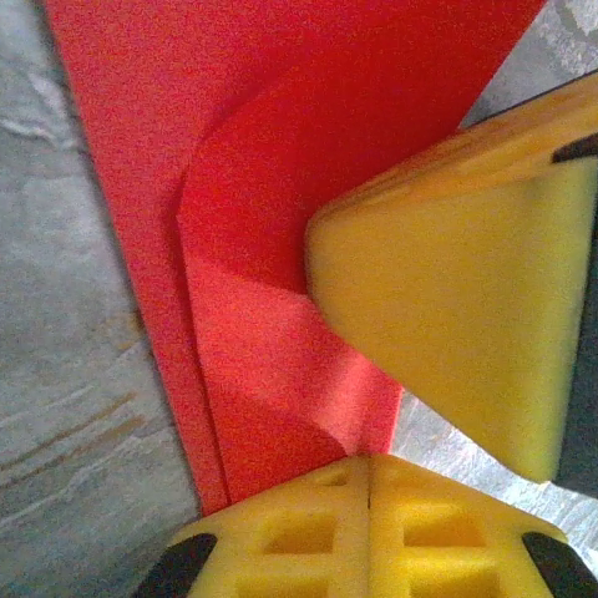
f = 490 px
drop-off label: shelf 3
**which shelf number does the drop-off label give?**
the label says shelf 3.

**Could you tell me the side and height adjustment to line the gripper up with the sheet @ (203, 137) in centimeters? Reply in plain English.**
The move is 2.0 cm to the left and 6.4 cm up.

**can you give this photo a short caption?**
yellow grippers at a red sheet

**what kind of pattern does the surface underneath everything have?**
streaky, stone-like veining

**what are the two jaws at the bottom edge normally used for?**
gripping and holding things

